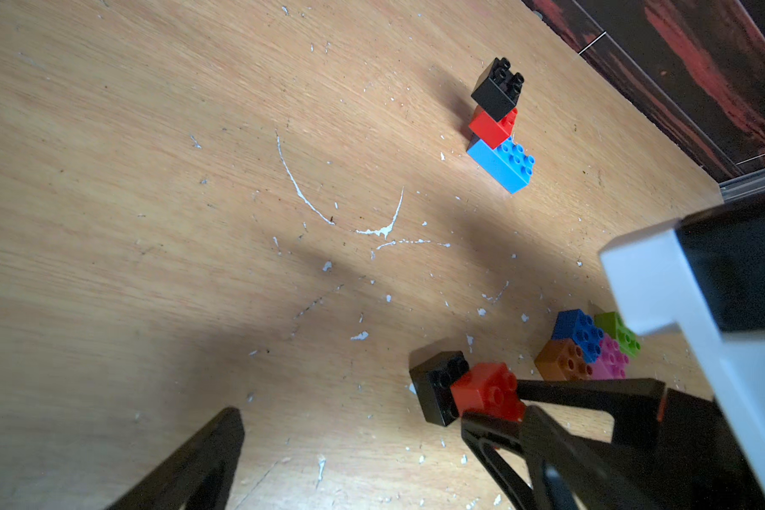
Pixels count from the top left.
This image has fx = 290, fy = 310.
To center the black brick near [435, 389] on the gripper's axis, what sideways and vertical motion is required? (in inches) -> 1.4 inches right and 2.0 inches down.
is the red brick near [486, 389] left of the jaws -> No.
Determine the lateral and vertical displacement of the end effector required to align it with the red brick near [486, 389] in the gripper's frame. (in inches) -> 2.3 inches right and 1.6 inches down.
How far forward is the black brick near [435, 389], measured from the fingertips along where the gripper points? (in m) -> Approximately 0.055 metres.
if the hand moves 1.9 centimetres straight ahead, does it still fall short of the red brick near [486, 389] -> Yes.
